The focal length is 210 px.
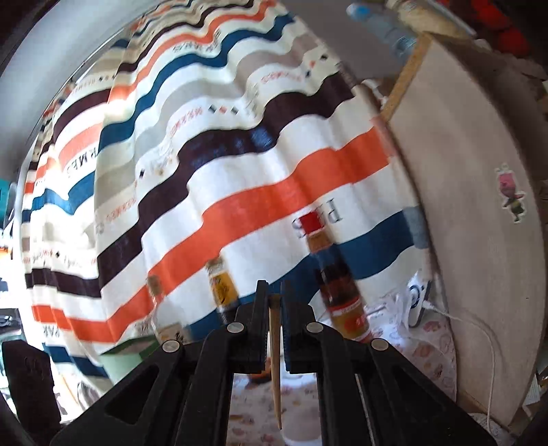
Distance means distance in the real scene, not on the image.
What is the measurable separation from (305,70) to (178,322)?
54.4 centimetres

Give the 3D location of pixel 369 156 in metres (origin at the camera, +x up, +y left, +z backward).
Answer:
(0.118, -0.152, -0.295)

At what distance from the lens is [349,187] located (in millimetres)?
295

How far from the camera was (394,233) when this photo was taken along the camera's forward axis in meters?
0.309

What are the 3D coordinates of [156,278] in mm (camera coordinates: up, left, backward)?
(-89, 220, -343)

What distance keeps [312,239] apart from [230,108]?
306mm

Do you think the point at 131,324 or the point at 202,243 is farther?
the point at 131,324

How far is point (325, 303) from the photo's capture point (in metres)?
0.338

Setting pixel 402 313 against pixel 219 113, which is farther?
pixel 219 113

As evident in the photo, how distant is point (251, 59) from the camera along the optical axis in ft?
1.076

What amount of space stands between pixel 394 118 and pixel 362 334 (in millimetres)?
341

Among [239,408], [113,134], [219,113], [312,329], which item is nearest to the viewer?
[312,329]

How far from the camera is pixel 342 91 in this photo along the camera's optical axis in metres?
0.288

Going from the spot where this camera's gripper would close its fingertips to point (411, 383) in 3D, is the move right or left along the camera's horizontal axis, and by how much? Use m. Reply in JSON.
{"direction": "right", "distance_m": 0.043}

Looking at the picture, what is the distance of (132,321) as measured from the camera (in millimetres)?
411

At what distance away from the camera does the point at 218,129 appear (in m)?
0.331

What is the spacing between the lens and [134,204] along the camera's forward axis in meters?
0.419

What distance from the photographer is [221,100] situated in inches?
14.25

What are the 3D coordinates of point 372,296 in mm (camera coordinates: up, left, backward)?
(-102, -155, -294)

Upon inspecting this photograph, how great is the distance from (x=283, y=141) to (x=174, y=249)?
282mm

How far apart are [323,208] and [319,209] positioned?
0.55 inches

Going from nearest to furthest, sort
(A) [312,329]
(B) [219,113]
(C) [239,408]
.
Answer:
(A) [312,329], (C) [239,408], (B) [219,113]

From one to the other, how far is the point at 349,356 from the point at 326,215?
10.54 inches

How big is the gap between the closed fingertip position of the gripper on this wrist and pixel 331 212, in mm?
207

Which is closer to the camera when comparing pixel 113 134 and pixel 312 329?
pixel 312 329

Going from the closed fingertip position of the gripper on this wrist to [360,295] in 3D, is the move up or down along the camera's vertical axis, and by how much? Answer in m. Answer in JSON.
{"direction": "down", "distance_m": 0.070}

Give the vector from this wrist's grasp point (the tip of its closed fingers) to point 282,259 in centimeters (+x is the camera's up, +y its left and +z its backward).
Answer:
(-0.7, -1.2, -19.3)
